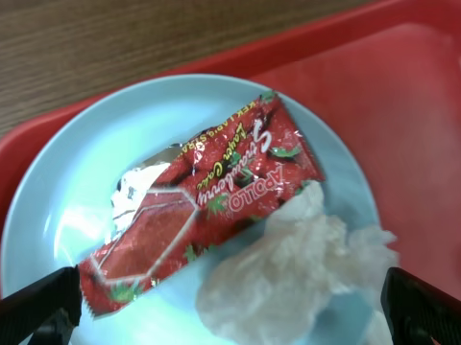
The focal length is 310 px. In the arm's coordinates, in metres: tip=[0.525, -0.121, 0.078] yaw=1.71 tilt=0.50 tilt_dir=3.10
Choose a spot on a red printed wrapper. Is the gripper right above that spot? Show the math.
Red printed wrapper: pixel (243, 167)
Where the gripper would land: (219, 243)
Error right in the picture ~ 0.011 m
Error up in the picture ~ 0.039 m
Picture right, in the arm's axes = (cos(yaw), sin(yaw)) = (cos(1.71), sin(1.71)) = (-0.139, 0.990)
Picture up, in the arm's axes = (-sin(yaw), cos(yaw)) = (-0.990, -0.139)
Move = error right * picture right + error up * picture up = 0.011 * (-0.139, 0.990) + 0.039 * (-0.990, -0.139) = (-0.040, 0.005) m
Goal = tip + move = (0.525, -0.121) + (-0.040, 0.005) = (0.485, -0.116) m
Length of the move = sqrt((-0.040)**2 + 0.005**2) = 0.040 m
Lined up (within 0.02 m)? 0.040 >= 0.02, so no
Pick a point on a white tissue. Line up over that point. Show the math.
White tissue: pixel (268, 288)
Where the gripper would land: (219, 243)
Error right in the picture ~ 0.024 m
Error up in the picture ~ -0.022 m
Picture right, in the arm's axes = (cos(yaw), sin(yaw)) = (cos(1.71), sin(1.71)) = (-0.139, 0.990)
Picture up, in the arm's axes = (-sin(yaw), cos(yaw)) = (-0.990, -0.139)
Move = error right * picture right + error up * picture up = 0.024 * (-0.139, 0.990) + (-0.022) * (-0.990, -0.139) = (0.018, 0.027) m
Goal = tip + move = (0.525, -0.121) + (0.018, 0.027) = (0.543, -0.094) m
Length of the move = sqrt(0.018**2 + 0.027**2) = 0.032 m
Lined up before moving (within 0.02 m)? 0.032 >= 0.02, so no
